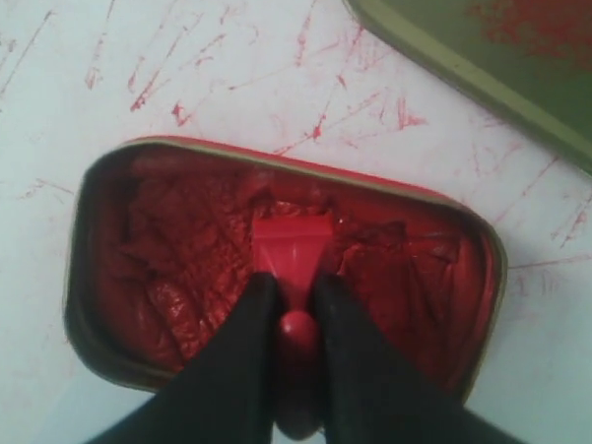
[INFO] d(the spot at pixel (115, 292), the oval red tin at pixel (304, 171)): 7 centimeters.
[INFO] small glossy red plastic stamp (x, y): (292, 250)
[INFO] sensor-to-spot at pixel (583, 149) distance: 16 centimeters.
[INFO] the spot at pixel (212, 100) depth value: 16 centimeters.
